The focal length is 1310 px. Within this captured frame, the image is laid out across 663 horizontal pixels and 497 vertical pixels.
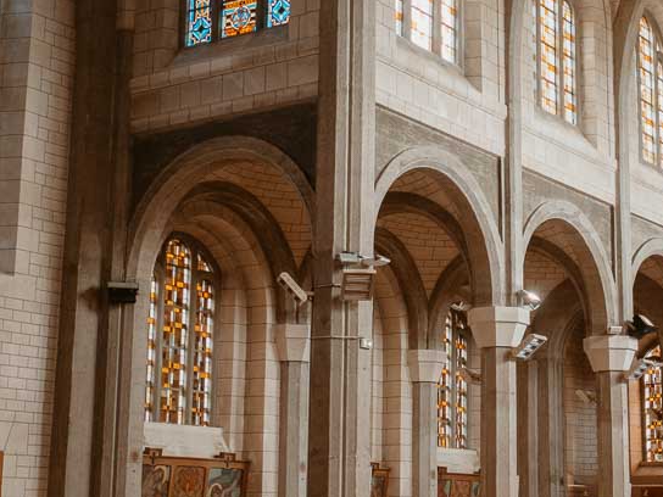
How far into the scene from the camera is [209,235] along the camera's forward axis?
1824 centimetres

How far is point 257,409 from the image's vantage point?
18.3 meters

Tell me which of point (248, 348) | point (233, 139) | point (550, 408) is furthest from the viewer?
point (550, 408)

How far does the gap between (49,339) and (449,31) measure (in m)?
6.01

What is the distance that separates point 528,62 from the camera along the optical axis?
17119 millimetres

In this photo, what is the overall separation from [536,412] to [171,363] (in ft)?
23.3

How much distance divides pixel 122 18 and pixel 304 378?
5377 millimetres

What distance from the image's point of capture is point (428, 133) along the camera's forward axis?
15.0 m

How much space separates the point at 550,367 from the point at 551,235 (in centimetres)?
490

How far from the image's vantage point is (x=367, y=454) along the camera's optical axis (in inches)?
515

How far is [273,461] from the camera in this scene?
60.0 feet

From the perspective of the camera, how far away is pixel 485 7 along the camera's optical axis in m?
16.2

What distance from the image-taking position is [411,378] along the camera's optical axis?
20512 millimetres

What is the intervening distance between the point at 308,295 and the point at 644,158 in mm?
5841

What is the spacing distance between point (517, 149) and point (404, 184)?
59.2 inches

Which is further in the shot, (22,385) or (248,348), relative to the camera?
(248,348)

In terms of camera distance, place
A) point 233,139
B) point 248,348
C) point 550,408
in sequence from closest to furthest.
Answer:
point 233,139 < point 248,348 < point 550,408

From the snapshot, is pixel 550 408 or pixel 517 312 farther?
pixel 550 408

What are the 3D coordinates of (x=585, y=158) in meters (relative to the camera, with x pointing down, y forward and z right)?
(-1.23, 17.86, 3.50)

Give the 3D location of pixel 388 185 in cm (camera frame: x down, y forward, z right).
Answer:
(-68, 1420, 62)

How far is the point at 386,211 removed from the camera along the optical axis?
61.5 ft

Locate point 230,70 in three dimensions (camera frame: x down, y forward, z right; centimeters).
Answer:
(-201, 1486, -112)
